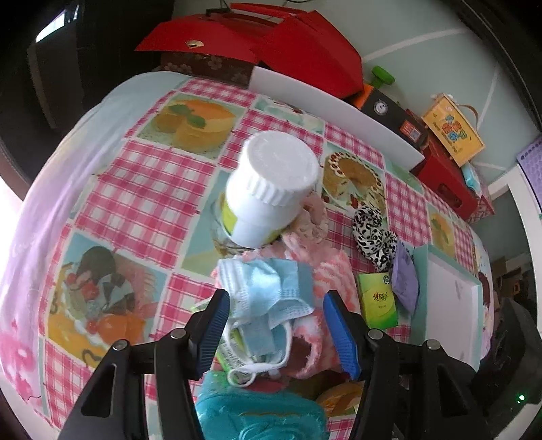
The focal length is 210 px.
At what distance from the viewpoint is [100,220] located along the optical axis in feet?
0.48

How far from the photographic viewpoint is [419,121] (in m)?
0.45

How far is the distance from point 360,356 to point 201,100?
1.082 feet

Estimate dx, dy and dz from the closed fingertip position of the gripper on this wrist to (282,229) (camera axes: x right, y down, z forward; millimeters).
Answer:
(6, -41, 28)

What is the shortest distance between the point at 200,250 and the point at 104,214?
0.11m

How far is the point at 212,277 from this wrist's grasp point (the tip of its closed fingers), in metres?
0.07

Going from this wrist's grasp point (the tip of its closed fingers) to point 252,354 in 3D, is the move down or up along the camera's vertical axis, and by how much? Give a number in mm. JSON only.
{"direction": "down", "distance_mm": 36}

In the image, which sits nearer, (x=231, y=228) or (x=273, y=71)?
(x=231, y=228)

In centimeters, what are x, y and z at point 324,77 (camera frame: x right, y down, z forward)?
(8.8, -28.4, 27.9)

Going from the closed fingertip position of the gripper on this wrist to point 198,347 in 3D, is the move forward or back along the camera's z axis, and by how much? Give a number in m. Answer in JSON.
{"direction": "back", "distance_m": 0.062}

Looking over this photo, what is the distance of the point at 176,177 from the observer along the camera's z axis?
19.2 centimetres

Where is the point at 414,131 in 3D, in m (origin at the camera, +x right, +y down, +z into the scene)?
(0.295, -0.226, 0.321)

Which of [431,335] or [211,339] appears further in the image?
[431,335]

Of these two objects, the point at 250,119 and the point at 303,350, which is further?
the point at 250,119

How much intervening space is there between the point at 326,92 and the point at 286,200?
320 mm

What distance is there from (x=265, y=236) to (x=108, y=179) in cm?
17.9

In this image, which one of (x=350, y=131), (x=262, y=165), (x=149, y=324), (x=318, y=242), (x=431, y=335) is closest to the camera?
(x=262, y=165)

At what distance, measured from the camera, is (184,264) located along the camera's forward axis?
169 mm

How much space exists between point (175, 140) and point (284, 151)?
0.530 ft

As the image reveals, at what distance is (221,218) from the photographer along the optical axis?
0.20m

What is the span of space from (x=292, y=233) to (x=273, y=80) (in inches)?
12.25

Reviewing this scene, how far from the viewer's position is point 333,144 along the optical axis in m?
0.28

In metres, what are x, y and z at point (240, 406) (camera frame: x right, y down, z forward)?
(-0.017, 0.084, 0.077)

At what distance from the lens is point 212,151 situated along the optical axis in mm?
216

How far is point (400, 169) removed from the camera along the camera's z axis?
33.0cm

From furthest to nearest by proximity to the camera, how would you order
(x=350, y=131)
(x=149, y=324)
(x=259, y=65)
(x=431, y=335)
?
1. (x=350, y=131)
2. (x=259, y=65)
3. (x=431, y=335)
4. (x=149, y=324)

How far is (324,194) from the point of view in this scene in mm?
246
